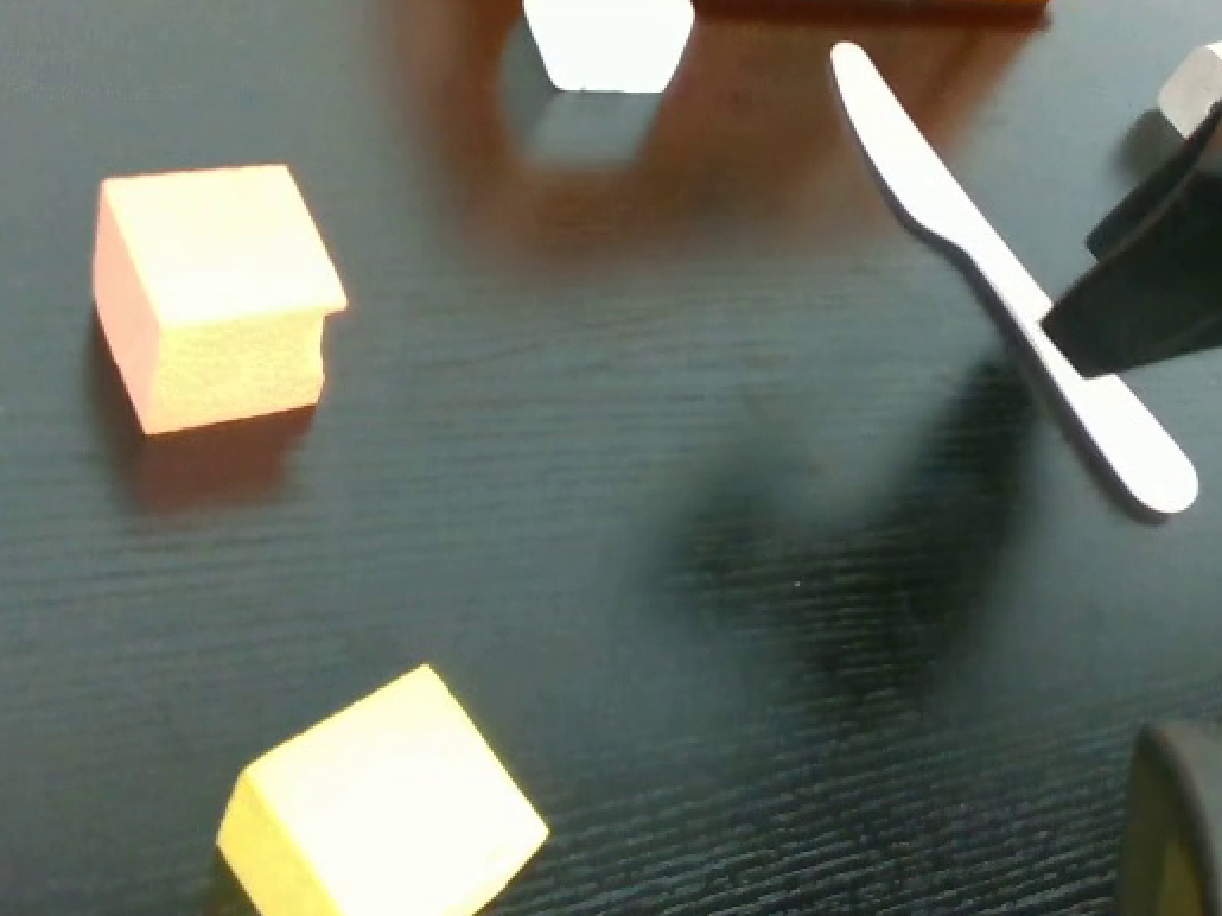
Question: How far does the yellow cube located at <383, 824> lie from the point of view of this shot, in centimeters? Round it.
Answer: around 23 cm

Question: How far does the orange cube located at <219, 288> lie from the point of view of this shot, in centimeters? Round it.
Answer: around 28 cm

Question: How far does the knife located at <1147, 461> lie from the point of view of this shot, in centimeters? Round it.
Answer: around 40 cm

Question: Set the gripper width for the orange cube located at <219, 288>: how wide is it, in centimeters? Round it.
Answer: around 5 cm

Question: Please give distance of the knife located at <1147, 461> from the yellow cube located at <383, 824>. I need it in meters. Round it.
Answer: around 0.26 m

